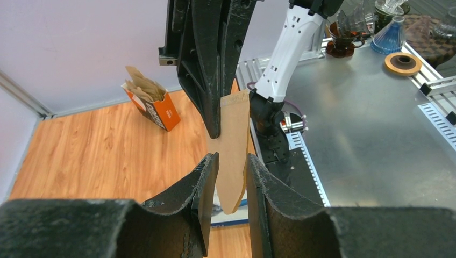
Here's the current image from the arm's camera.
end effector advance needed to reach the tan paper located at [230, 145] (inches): 1.2
